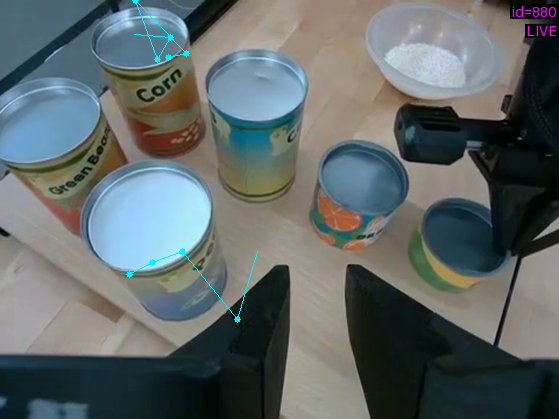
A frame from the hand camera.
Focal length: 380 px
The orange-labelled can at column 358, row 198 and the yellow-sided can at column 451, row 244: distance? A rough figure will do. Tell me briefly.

roughly 8 cm

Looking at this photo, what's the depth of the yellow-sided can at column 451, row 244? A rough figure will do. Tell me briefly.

It's 28 cm away.

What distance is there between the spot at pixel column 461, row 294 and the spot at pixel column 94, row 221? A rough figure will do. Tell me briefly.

27 cm

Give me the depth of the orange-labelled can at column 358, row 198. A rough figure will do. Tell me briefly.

It's roughly 27 cm from the lens.

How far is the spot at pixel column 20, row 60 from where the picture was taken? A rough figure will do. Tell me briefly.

172 cm.

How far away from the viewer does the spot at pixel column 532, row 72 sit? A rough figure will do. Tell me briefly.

Maybe 20 cm.

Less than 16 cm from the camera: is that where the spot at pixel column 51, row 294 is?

No.

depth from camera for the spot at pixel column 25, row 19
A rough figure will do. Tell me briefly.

Estimated at 188 cm.

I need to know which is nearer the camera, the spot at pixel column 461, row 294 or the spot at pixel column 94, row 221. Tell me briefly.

The spot at pixel column 94, row 221 sits closer.

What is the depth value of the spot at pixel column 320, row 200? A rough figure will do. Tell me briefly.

It's about 28 cm away.

